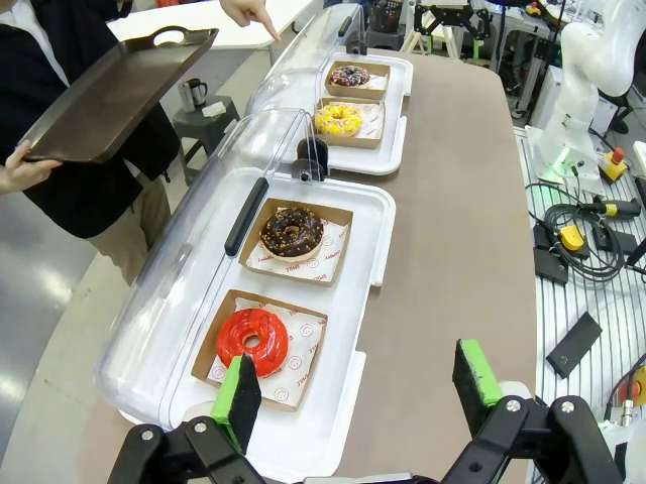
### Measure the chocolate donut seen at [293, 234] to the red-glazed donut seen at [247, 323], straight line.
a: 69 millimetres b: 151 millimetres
b

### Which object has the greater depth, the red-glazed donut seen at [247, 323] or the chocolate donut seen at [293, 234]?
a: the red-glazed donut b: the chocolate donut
b

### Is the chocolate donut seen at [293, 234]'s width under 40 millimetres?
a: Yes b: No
b

